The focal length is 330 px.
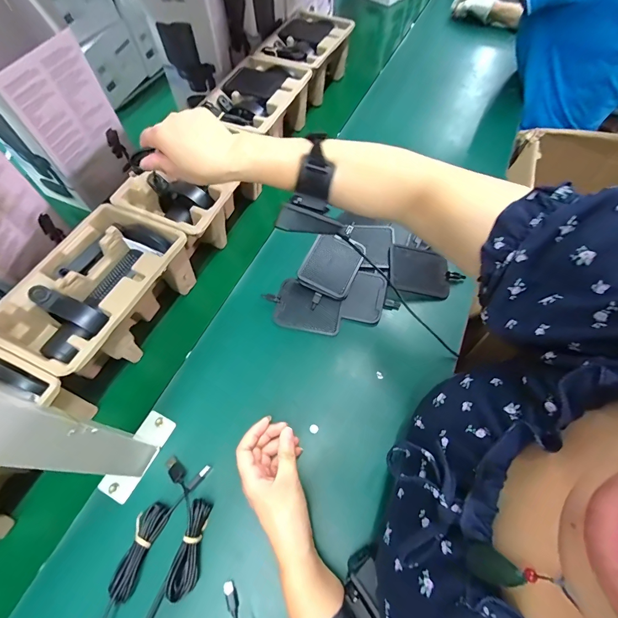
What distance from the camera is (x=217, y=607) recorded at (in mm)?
367

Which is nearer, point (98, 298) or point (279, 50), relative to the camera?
point (98, 298)

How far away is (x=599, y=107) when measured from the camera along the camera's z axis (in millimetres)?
716

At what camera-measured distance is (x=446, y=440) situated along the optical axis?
0.882 ft

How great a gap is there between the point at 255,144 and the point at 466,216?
22.2 centimetres

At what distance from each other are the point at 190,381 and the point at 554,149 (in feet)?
2.603

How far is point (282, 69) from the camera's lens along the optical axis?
64.3cm

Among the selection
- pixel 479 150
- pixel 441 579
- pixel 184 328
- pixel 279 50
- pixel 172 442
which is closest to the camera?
pixel 441 579

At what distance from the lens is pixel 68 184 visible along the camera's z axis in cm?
55.7

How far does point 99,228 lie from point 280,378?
1.112 feet

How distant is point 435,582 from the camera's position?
0.219 m

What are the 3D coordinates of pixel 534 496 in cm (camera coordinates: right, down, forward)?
(13.5, 11.2, 19.6)

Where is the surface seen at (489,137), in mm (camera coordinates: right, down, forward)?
(473, -449, 861)

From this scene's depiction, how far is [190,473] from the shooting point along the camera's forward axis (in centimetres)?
39.4

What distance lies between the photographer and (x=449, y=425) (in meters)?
0.273

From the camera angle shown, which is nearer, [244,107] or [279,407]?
[279,407]

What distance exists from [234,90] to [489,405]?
66.3 centimetres

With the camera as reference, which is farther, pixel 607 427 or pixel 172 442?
pixel 172 442

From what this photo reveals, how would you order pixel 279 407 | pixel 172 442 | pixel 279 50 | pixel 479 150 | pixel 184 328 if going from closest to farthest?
pixel 172 442 → pixel 279 407 → pixel 184 328 → pixel 279 50 → pixel 479 150

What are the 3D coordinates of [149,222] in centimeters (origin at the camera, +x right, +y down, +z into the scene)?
(-22.1, -12.0, 45.8)

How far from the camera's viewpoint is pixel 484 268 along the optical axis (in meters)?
0.276

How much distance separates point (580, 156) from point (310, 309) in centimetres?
62.9

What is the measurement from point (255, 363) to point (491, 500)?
1.087 feet
